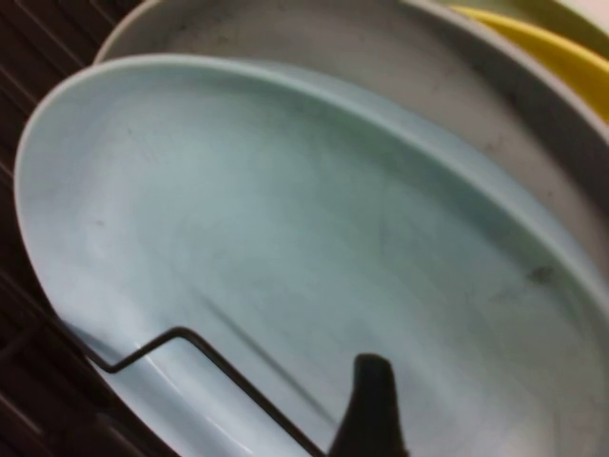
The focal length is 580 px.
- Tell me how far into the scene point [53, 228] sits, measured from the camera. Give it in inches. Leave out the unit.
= 6.5
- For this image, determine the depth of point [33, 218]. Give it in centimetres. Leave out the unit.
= 16.2
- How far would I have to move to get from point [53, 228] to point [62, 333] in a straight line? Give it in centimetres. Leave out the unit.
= 5.8
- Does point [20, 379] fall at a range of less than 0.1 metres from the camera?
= No
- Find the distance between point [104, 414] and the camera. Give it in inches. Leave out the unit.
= 8.2
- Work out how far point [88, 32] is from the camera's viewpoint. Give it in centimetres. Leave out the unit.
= 25.0
